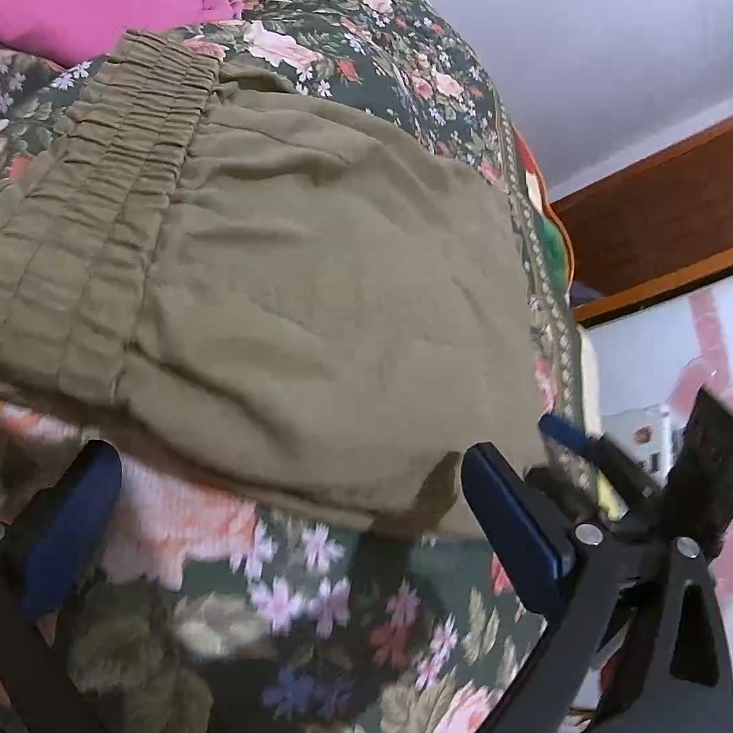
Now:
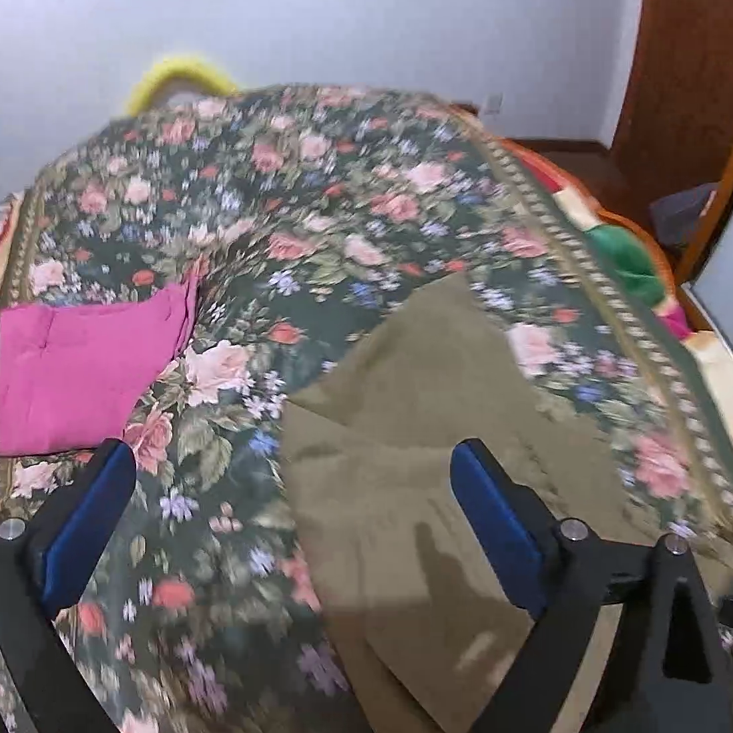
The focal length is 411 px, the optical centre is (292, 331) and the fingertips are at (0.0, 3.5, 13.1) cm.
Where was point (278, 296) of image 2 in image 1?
[348, 46]
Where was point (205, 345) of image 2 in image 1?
[274, 28]
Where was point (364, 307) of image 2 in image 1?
[401, 105]
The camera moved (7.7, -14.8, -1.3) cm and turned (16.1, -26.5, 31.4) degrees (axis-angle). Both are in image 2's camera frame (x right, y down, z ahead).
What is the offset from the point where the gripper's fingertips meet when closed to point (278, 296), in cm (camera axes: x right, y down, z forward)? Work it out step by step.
Same point in image 1: (348, 46)
Lens distortion: too large to triangulate
Depth by eye ~ 31.3 cm
Right of the camera = (x - centre x) * depth / focal length = (278 - 292) * 31.3 / 411 = -1.1 cm
Down from the camera = (y - centre y) * depth / focal length = (296 - 331) * 31.3 / 411 = -2.7 cm
Offset = (right, down, depth) - fingertips = (-1.1, -2.7, 31.3) - (0.0, 3.5, 13.1) = (-1.1, -6.2, 18.2) cm
Between the fingers? no
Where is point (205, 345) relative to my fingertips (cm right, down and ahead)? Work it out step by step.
Same point in image 1: (274, 28)
Lens distortion: too large to triangulate
Depth by eye ~ 30.0 cm
Right of the camera ~ -6.5 cm
Down from the camera ~ 1.0 cm
Offset = (right, down, depth) - fingertips = (-6.5, 1.0, 30.0) - (0.0, 3.5, 13.1) = (-6.5, -2.5, 16.9) cm
Between the fingers? no
